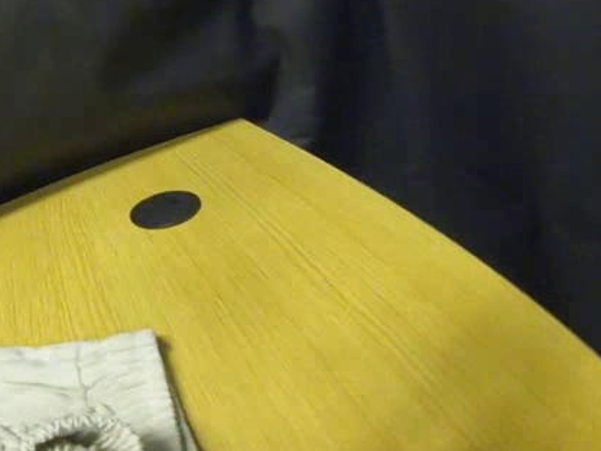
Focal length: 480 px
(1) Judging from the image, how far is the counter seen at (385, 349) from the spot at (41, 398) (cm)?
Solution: 17.3 cm
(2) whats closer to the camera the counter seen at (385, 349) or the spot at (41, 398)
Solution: The spot at (41, 398)
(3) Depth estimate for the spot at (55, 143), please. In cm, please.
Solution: 37.0 cm
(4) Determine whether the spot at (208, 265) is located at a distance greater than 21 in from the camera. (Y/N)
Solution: N
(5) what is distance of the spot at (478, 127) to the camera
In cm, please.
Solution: 52.3 cm
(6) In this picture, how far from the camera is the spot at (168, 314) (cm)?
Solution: 24.8 cm
